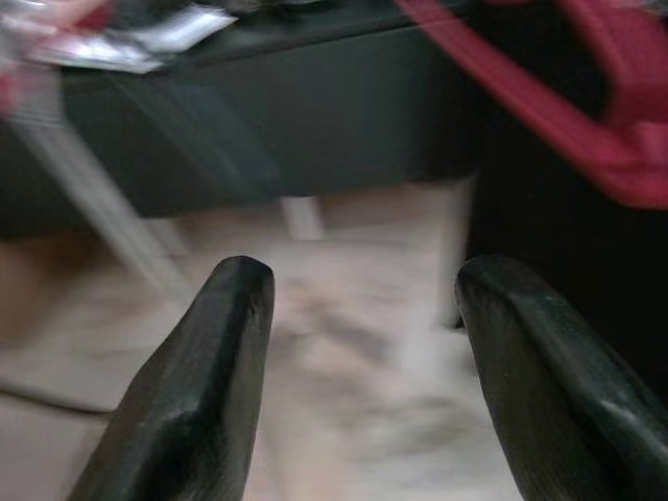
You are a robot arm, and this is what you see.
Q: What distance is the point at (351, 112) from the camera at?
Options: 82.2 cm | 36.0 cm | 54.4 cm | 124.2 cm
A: 82.2 cm
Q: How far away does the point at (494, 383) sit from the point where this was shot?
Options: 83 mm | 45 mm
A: 83 mm
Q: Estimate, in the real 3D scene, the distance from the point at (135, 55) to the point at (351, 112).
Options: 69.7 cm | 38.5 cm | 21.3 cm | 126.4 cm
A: 38.5 cm
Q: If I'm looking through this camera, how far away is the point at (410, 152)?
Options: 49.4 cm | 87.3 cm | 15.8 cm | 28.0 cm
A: 87.3 cm
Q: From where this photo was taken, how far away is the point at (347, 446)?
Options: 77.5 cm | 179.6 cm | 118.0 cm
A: 77.5 cm
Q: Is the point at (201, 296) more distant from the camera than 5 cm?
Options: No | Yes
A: Yes
